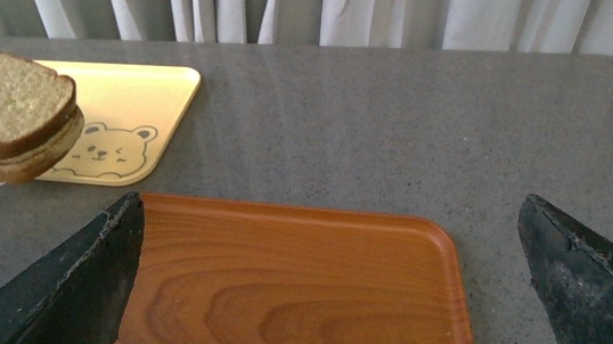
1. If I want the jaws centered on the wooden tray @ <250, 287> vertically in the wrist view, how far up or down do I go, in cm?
Down: 23.1 centimeters
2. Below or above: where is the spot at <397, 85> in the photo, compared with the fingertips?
Above
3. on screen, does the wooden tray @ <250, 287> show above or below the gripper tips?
Below
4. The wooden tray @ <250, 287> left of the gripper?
Yes
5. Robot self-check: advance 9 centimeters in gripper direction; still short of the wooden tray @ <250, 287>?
Yes
